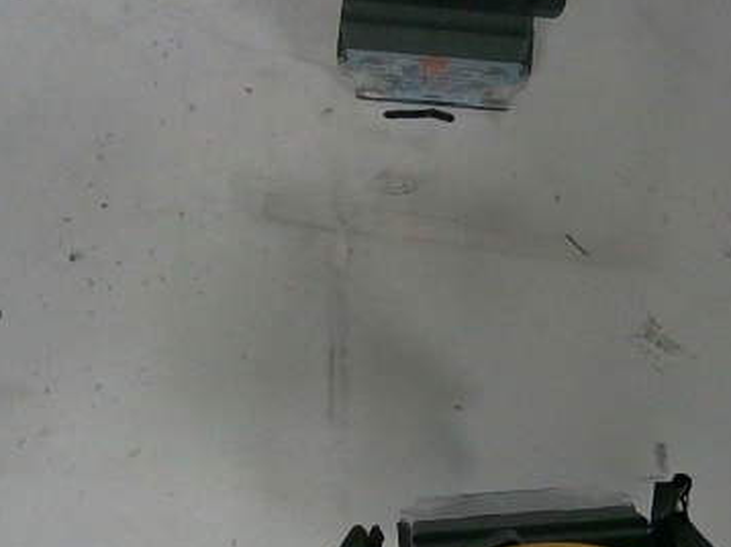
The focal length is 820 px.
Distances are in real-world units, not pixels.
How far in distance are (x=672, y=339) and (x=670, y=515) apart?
0.246ft

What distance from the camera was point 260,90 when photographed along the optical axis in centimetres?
17.4

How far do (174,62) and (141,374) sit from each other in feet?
0.214

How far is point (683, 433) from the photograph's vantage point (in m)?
0.156

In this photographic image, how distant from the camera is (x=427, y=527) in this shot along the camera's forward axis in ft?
0.340

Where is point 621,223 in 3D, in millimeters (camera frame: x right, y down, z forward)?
(52, -10, 164)

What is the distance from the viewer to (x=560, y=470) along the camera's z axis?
15.7 cm

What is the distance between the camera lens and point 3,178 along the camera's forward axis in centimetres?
17.5

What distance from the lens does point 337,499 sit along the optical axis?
0.523ft

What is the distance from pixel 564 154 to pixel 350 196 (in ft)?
0.147

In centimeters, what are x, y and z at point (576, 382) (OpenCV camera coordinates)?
(4.2, 2.2, 16.0)

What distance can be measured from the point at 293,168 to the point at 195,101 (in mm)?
25

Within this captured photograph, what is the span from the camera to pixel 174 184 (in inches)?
6.78

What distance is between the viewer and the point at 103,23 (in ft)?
0.586

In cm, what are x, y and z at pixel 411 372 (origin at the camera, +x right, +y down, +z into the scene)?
(0.9, 2.0, 16.3)

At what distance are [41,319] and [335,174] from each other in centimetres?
6.7

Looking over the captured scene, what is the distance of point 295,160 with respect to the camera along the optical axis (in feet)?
0.562

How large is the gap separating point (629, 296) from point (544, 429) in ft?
0.105
